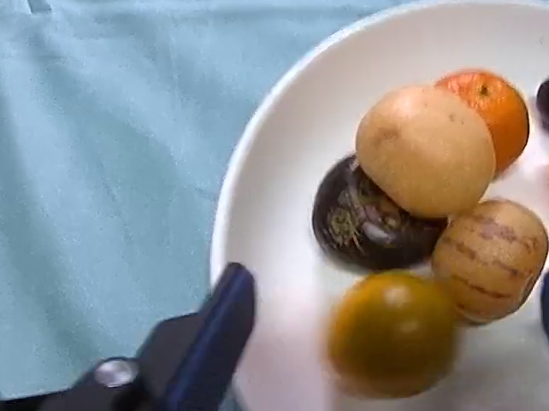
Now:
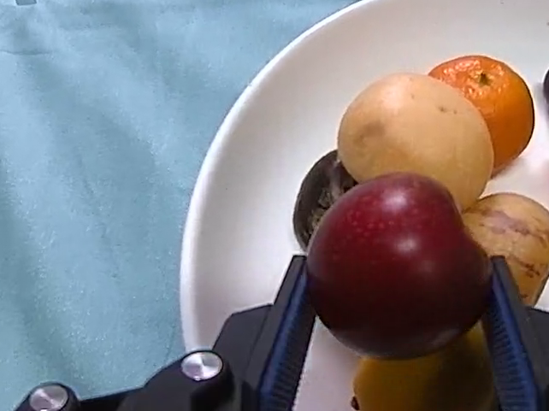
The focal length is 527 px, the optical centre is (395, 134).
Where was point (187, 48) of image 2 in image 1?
[201, 59]
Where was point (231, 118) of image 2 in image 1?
[253, 124]
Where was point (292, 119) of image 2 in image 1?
[308, 126]
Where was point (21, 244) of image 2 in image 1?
[44, 243]
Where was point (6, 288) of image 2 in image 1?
[29, 285]
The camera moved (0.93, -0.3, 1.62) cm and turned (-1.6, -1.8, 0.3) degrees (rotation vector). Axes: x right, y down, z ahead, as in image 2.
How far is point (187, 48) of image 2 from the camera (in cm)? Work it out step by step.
Same point in image 1: (201, 59)
Lens distortion: too large to triangulate
Depth ≈ 22.9 cm
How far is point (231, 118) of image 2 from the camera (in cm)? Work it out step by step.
Same point in image 1: (253, 124)
Lens distortion: too large to triangulate
Depth ≈ 16.7 cm
